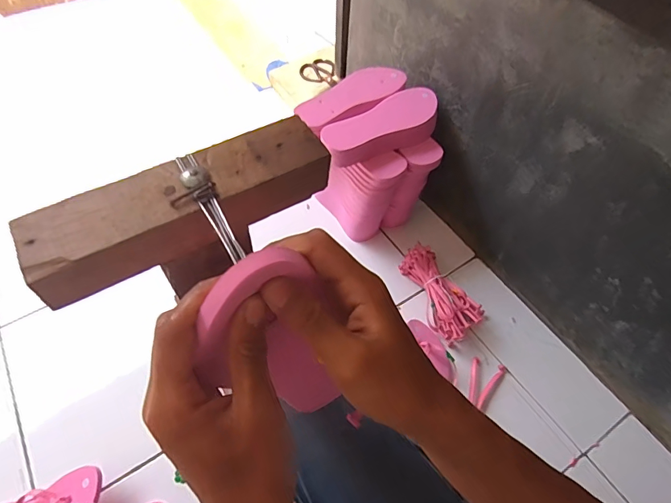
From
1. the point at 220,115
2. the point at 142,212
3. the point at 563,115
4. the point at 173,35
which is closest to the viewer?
the point at 142,212

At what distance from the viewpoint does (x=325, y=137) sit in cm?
75.3

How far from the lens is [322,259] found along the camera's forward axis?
230 millimetres

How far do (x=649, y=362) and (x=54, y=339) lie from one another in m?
1.099

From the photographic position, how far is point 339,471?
0.410 metres

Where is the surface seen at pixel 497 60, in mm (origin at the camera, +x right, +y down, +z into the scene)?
(264, -311, 684)

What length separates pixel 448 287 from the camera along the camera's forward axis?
2.744 ft

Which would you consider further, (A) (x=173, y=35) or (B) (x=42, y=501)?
(A) (x=173, y=35)

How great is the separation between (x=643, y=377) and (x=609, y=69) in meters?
0.493

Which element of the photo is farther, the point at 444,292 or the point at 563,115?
the point at 444,292

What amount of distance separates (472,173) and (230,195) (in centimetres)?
66.1

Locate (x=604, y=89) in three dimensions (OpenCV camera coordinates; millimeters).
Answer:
(359, -216, 561)

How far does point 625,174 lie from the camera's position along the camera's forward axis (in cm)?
58.4

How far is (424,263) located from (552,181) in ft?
0.928

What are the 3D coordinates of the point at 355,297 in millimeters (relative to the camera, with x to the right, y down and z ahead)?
(11, 26, 236)

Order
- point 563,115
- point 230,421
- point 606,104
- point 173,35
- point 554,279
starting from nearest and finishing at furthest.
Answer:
point 230,421, point 606,104, point 563,115, point 554,279, point 173,35

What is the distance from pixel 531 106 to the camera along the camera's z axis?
2.192 feet

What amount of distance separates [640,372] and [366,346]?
2.283 feet

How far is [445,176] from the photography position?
91.3 centimetres

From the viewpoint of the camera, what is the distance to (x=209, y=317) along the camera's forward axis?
0.204 m

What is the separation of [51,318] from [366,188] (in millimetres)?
713

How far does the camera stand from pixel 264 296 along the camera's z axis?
0.217 m

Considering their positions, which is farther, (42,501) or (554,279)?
(554,279)
